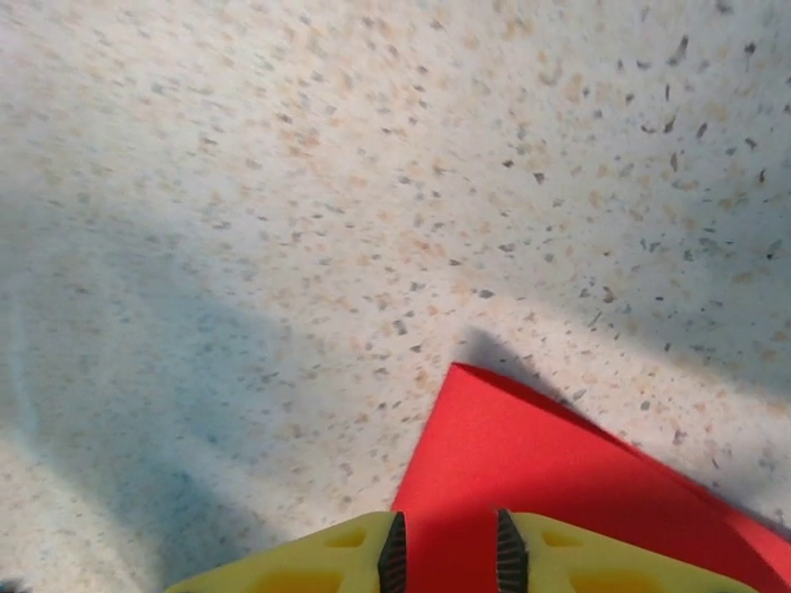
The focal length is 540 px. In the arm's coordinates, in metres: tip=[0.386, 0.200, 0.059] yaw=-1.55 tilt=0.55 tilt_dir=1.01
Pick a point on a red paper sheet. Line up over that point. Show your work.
Red paper sheet: at (499, 448)
Going straight down, the gripper lands at: (532, 453)
Gap right in the image ≈ -0.009 m
Gap up in the image ≈ -0.001 m
Image right, in the arm's axes = (cos(yaw), sin(yaw)) = (cos(-1.55), sin(-1.55)) = (0.021, -1.000)
Image up, in the arm's axes = (-sin(yaw), cos(yaw)) = (1.000, 0.021)
Move = gap right × image right + gap up × image up = -0.009 × (0.021, -1.000) + (-0.001) × (1.000, 0.021) = (-0.001, 0.009) m
Target = tip + move = (0.386, 0.200) + (-0.001, 0.009) = (0.385, 0.209) m
Distance to move = √((-0.001)² + 0.009²) = 0.009 m
Lined up before the move (within 0.02 m)? 0.009 < 0.02, so yes
